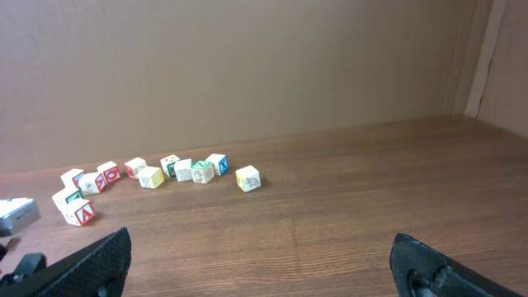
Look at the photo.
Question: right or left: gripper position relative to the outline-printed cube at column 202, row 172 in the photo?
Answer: right

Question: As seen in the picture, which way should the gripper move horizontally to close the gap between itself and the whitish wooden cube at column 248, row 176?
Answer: left

